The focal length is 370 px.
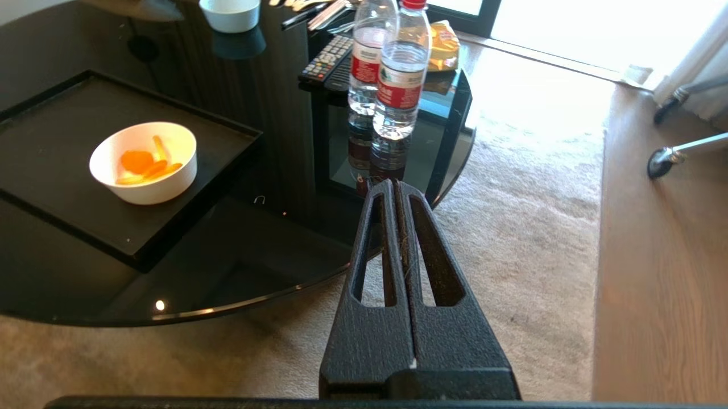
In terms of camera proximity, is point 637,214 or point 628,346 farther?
point 637,214

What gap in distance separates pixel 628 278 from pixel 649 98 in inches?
40.84

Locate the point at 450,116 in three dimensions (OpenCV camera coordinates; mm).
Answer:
(141, -150, 611)

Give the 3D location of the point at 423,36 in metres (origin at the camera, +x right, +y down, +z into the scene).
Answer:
(0.072, -0.213, 0.457)

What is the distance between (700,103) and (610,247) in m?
0.982

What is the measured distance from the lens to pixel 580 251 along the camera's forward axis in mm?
1012

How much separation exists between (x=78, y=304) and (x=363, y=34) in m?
0.466

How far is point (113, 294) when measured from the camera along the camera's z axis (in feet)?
1.241

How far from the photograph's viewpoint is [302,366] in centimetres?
76.1

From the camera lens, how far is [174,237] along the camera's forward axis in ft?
1.398

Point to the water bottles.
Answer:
[398,73]

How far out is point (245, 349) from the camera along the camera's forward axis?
0.775 m

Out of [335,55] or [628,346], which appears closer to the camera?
[335,55]

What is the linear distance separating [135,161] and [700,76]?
1917 mm

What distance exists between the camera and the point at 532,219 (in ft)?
3.530

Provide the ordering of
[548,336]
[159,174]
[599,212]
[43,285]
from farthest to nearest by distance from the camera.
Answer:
1. [599,212]
2. [548,336]
3. [159,174]
4. [43,285]

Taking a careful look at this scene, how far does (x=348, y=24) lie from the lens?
2.689 ft

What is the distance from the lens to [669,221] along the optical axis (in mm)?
1118
